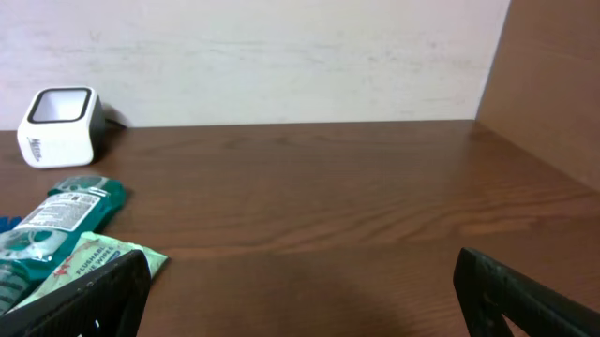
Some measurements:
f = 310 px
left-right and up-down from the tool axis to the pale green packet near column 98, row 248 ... 181mm to the left, 110mm down.
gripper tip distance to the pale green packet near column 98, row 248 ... 257mm.
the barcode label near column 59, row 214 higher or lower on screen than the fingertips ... Higher.
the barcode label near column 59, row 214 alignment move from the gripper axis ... 241mm to the left, 98mm down.
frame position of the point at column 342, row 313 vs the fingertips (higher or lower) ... Lower.
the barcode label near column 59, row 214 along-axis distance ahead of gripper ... 182mm.
